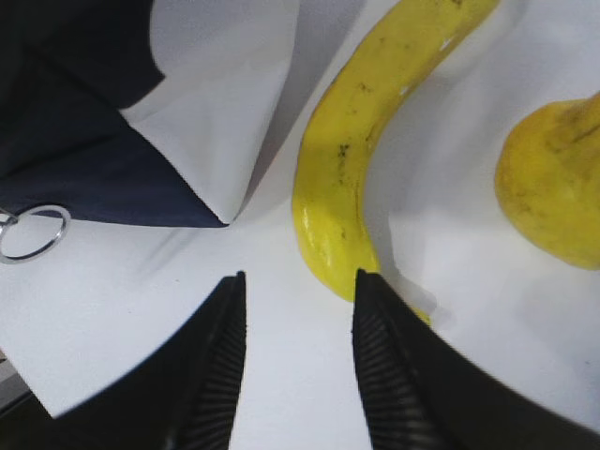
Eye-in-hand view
[request] I'd like to know the distance between the yellow banana seen at 343,159 and the pear seen at 553,187. [cm]
[reply] About 8.2 cm, straight-line.
[request] Is the yellow banana seen at 343,159 at less than 8 cm from the camera?
[reply] No
[request] Which is farther out, the surface at 453,171 or the pear seen at 553,187?
[reply] The surface at 453,171 lies farther out.
[request] Distance of the surface at 203,414 from the lens, in cm?
[reply] That's 7.4 cm.
[request] How far is the surface at 59,341 from where the picture was taken, in cm?
[reply] Around 23.6 cm.
[request] Depth estimate for the surface at 172,212, please. [cm]
[reply] 19.6 cm.
